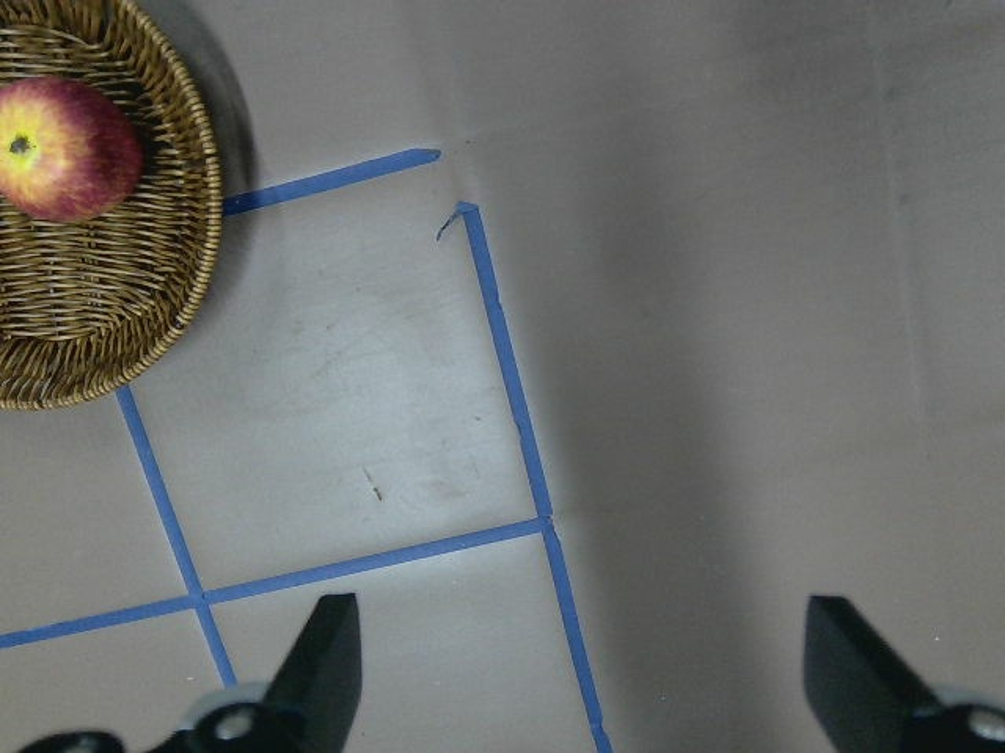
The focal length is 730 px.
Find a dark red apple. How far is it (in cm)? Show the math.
Location: (71, 156)
Endpoints: (71, 80), (71, 221)
Span in the image = 221 − 80 = 141 px
True span ≈ 6.9 cm
Distance = focal length × true span / span in the image = 730 × 6.9 / 141 = 35.7 cm
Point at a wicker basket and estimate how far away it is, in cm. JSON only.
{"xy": [99, 294], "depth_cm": 43.2}
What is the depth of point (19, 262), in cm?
43.0
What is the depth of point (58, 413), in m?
0.456
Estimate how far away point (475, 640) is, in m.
0.486
